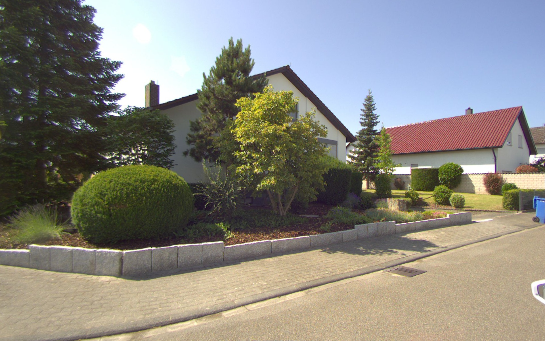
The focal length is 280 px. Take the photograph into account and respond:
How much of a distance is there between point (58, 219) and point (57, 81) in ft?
13.9

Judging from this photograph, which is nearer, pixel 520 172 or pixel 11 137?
pixel 11 137

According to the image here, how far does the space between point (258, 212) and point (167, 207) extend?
8.95 ft

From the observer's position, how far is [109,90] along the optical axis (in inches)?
400

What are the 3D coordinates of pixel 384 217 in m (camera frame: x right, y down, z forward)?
(3.42, 1.34, 8.68)

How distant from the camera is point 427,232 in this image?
768 cm

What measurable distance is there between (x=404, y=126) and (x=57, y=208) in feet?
119

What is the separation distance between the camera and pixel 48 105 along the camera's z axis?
8.26 metres

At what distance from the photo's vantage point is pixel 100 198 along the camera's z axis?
519 cm

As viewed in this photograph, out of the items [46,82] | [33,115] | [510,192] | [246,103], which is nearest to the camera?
[246,103]

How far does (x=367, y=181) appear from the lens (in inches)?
1198

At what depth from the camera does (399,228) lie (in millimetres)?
8000

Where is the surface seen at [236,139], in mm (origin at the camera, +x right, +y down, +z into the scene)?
(-1016, -856, 7437)

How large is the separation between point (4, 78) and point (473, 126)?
112 feet

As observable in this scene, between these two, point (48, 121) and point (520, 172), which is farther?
point (520, 172)

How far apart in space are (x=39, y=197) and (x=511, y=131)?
120 feet

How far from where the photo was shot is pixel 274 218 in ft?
24.2

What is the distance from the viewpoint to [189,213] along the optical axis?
733 cm

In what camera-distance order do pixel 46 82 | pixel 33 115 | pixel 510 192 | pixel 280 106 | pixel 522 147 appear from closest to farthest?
pixel 280 106 → pixel 33 115 → pixel 46 82 → pixel 510 192 → pixel 522 147

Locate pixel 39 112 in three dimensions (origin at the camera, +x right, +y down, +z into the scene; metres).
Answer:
(-8.05, -1.97, 9.57)

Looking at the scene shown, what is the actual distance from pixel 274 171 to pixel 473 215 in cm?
941

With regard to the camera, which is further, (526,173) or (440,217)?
(526,173)

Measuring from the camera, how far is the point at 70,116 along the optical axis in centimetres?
906
